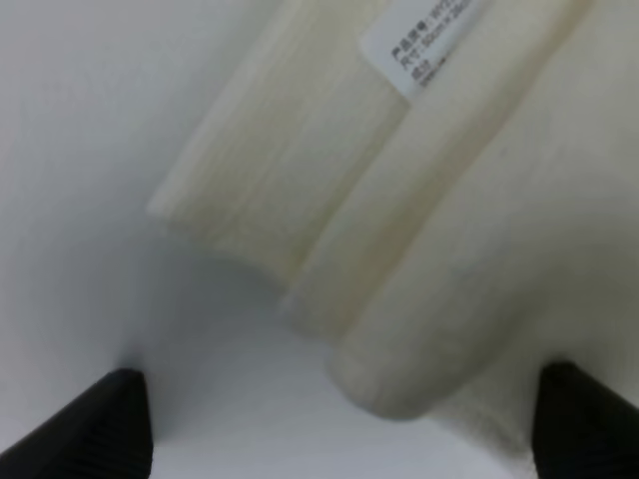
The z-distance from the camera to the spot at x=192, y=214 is 4.4 inches.
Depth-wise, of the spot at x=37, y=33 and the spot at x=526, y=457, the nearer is the spot at x=37, y=33.
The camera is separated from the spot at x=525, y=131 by 4.5 inches.
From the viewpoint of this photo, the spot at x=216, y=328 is 4.7 inches away.
